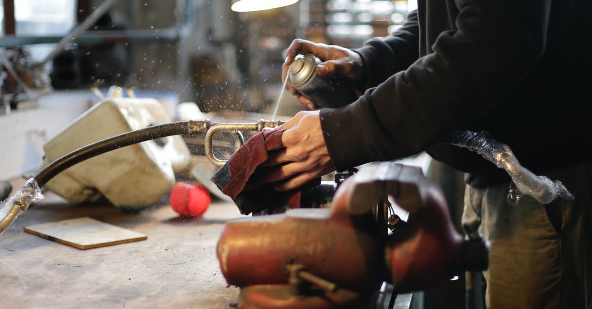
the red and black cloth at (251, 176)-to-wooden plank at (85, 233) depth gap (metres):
0.32
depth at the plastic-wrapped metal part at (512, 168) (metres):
1.37
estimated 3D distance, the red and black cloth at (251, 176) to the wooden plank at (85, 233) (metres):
0.51
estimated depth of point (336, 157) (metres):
1.32
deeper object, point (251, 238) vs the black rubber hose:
black rubber hose
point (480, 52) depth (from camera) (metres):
1.24
